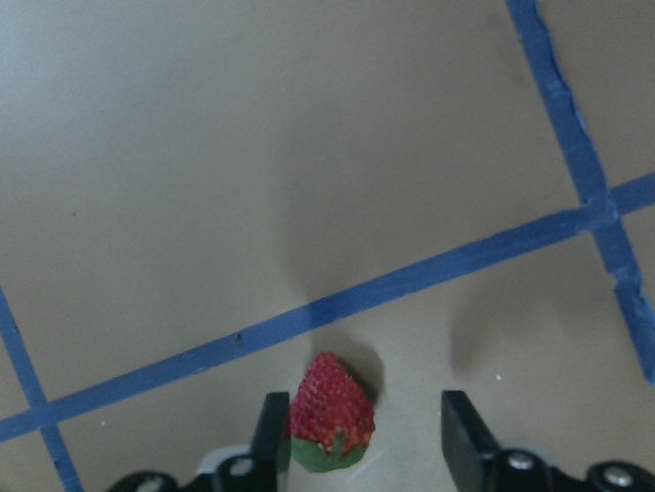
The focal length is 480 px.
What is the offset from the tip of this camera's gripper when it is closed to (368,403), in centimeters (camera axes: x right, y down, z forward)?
(0.2, -0.3, 0.6)

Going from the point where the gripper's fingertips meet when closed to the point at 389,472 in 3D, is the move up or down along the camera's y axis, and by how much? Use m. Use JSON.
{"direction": "down", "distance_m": 0.028}

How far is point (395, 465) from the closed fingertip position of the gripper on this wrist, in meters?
0.034

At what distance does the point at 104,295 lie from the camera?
19.7 cm

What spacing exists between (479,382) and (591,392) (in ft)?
0.122

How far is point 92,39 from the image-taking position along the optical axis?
0.188 m

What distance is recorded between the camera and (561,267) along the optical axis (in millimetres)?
162

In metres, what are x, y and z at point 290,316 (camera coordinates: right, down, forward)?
(-0.015, 0.026, 0.182)

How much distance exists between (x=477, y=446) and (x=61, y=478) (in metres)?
0.187

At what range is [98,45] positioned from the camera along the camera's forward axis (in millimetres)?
188

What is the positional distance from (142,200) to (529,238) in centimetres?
14.7

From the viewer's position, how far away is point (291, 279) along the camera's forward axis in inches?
7.12

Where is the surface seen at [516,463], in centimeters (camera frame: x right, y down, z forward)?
(4.3, 4.9, 10.8)

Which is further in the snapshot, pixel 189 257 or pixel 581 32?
pixel 189 257

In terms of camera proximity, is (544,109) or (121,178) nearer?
(544,109)

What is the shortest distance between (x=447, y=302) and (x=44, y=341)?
170 millimetres

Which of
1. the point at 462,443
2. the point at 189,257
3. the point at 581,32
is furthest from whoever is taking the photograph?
the point at 189,257

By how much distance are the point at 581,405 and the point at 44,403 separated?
217 mm

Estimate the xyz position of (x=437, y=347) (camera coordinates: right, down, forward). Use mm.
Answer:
(39, 36, 173)

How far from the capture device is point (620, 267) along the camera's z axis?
0.159 metres

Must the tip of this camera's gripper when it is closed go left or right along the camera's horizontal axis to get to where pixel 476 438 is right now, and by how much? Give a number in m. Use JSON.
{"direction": "right", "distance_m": 0.026}

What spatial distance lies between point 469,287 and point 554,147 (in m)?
0.055

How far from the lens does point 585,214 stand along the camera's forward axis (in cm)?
15.9

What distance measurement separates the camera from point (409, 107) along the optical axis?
6.58 inches

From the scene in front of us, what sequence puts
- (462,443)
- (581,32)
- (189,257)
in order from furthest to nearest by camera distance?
(189,257) > (581,32) > (462,443)

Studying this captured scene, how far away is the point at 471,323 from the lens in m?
0.170
